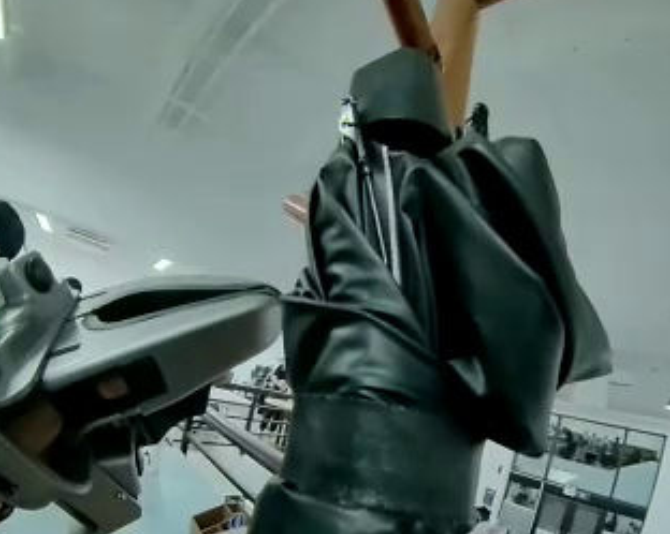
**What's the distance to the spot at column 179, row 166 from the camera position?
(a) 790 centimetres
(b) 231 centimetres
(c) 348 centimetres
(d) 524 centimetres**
(c)

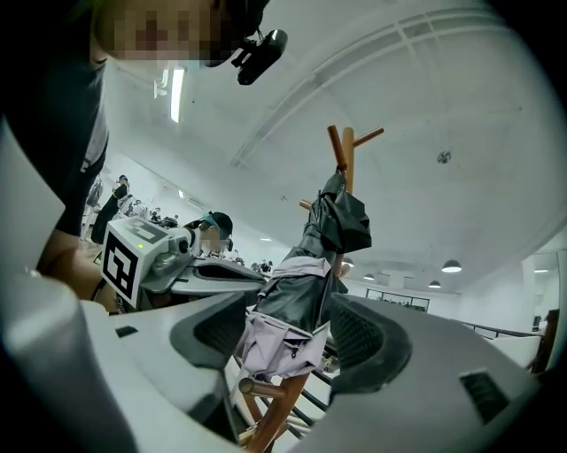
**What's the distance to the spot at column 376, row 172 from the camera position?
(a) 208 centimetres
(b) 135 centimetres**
(a)

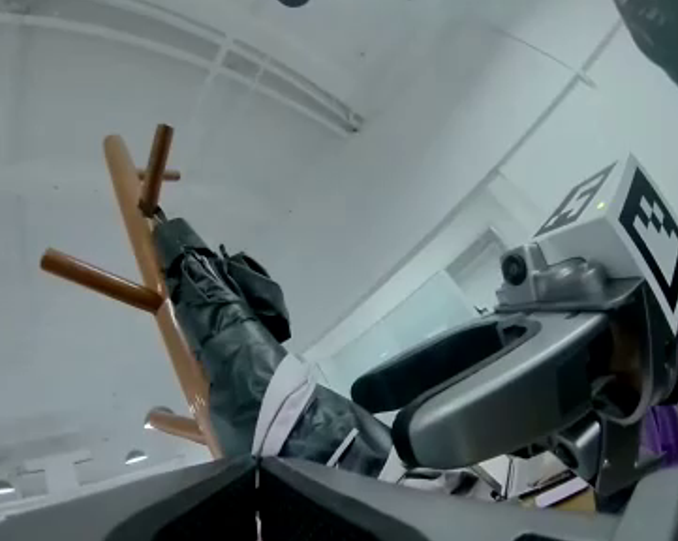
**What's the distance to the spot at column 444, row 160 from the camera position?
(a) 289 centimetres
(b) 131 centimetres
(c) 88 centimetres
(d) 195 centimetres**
(a)

